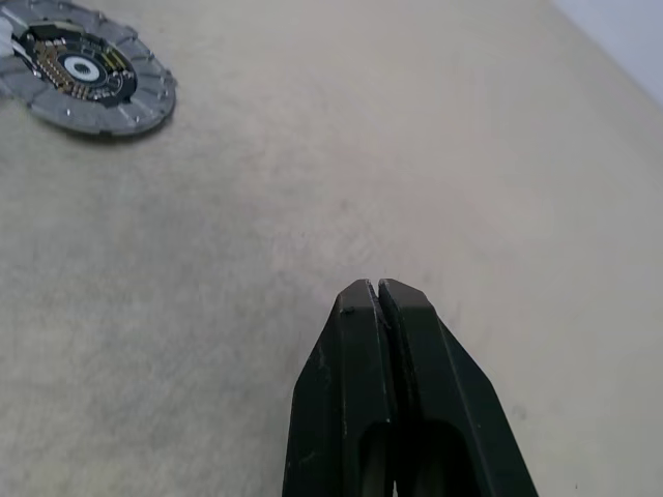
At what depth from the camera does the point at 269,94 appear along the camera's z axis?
215 mm

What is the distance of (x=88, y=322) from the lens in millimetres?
129

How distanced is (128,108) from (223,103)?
47 millimetres

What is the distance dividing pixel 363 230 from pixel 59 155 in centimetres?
12.9

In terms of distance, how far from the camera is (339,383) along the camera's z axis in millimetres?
63

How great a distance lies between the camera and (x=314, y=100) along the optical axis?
22.9cm

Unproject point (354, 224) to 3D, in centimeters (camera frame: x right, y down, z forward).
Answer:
(1.4, -1.2, 19.8)

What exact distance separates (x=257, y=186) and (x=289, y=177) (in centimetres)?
1.8

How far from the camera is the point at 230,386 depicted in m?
0.14

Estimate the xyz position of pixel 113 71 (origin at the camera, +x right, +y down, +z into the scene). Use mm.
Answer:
(-90, -75, 171)

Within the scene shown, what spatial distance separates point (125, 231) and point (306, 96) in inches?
5.01

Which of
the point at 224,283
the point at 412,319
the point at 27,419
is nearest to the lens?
the point at 412,319

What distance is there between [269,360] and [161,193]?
78 millimetres

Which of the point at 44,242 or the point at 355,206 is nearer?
the point at 44,242

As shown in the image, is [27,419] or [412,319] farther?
[27,419]

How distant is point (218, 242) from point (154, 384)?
2.27 inches

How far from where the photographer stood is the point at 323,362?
0.225 feet

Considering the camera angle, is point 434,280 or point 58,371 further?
point 434,280

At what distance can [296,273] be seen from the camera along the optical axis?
169mm

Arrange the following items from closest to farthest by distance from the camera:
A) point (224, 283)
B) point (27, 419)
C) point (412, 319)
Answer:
point (412, 319) < point (27, 419) < point (224, 283)

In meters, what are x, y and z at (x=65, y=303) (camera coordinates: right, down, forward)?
(-0.082, 0.017, 0.129)

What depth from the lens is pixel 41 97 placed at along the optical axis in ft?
0.49

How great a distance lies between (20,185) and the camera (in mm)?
140
